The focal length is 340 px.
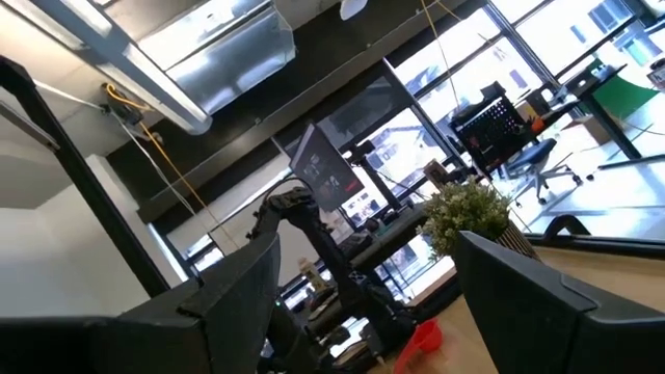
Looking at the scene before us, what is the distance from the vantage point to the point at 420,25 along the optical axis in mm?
3730

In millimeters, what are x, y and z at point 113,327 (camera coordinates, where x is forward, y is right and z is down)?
(38, -26, 16)

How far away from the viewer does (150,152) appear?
3.52m

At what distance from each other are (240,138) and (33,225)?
6.530 ft

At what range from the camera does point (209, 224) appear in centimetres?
352.6

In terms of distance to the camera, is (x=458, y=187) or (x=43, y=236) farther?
(x=43, y=236)

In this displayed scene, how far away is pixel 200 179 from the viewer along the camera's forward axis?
3466 mm

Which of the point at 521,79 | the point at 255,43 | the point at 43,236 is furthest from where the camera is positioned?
the point at 521,79

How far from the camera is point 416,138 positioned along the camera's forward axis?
364.2cm

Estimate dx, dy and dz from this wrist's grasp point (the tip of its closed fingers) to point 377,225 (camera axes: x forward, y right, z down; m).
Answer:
(1.410, 0.162, 0.150)

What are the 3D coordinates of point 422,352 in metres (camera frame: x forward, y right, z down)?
(0.659, 0.163, 0.323)

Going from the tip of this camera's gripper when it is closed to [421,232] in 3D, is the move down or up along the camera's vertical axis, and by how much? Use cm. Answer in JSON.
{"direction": "down", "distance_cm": 6.6}

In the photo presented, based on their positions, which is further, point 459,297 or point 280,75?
point 280,75

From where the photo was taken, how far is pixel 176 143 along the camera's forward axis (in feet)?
11.53

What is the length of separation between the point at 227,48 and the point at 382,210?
1706 millimetres

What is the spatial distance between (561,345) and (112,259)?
3.73m

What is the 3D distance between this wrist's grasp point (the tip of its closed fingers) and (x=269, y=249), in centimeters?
3.5

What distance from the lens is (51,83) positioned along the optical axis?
94.77 inches

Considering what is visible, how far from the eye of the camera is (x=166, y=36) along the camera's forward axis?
207.9cm

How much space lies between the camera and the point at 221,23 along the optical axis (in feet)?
7.43

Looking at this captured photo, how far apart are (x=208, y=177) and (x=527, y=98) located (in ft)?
9.84

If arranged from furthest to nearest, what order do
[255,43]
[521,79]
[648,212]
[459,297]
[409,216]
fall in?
[521,79] > [255,43] > [648,212] > [409,216] > [459,297]

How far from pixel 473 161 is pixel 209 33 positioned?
201.7cm

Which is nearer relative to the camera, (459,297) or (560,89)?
(459,297)

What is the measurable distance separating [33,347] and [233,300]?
0.121ft

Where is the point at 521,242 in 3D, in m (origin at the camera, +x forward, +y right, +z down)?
(0.594, 0.322, 0.096)

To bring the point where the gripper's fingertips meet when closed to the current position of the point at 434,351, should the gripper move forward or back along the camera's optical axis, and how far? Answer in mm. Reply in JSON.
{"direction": "forward", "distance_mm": 523}
